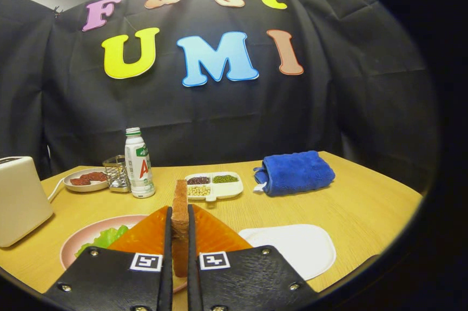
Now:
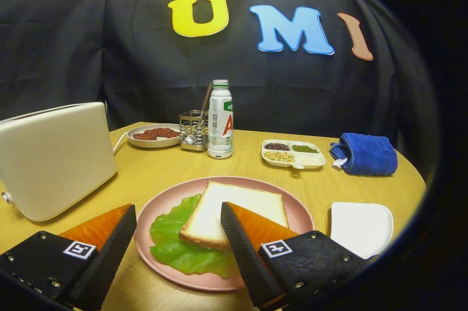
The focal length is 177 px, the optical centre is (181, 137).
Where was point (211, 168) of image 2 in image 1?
[133, 207]
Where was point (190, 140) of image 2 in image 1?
[116, 184]
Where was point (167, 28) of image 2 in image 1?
[100, 69]
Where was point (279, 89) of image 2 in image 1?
[205, 122]
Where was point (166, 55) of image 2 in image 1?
[98, 98]
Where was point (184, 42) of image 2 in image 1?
[114, 84]
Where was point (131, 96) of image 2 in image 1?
[69, 139]
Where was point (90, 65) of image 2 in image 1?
[32, 108]
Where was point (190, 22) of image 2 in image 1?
[120, 63]
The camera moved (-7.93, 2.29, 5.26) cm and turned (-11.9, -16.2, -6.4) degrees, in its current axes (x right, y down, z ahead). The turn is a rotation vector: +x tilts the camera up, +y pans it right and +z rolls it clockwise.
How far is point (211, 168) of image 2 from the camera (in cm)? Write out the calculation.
Match in image 1: (133, 207)
Lens distortion: too large to triangulate
Estimated depth ≈ 36.5 cm
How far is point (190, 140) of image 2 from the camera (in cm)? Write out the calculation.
Match in image 1: (116, 184)
Lens distortion: too large to triangulate
Estimated depth ≈ 46.3 cm
